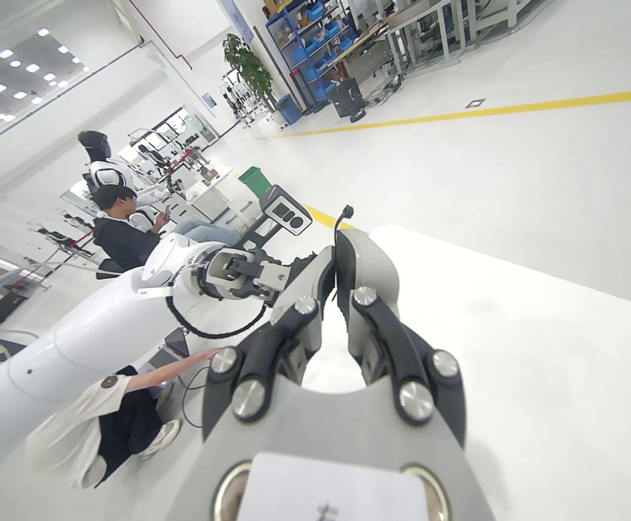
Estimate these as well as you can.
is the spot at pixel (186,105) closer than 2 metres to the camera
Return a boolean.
false
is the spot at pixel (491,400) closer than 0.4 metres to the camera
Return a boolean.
true
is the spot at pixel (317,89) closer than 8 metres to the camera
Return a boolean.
true
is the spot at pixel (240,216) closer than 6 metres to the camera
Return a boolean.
true
